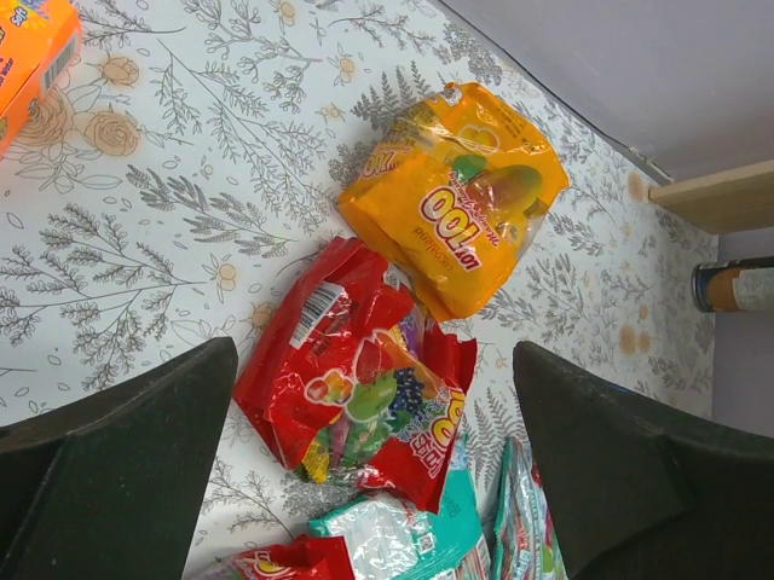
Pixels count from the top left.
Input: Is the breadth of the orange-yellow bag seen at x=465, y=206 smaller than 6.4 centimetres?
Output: nope
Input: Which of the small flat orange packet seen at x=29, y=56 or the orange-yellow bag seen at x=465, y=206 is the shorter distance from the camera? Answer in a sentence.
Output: Looking at the small flat orange packet seen at x=29, y=56 and the orange-yellow bag seen at x=465, y=206, the camera sits closer to the small flat orange packet.
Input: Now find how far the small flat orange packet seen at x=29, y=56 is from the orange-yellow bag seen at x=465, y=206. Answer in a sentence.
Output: The straight-line distance between the orange-yellow bag seen at x=465, y=206 and the small flat orange packet seen at x=29, y=56 is 26.2 centimetres.
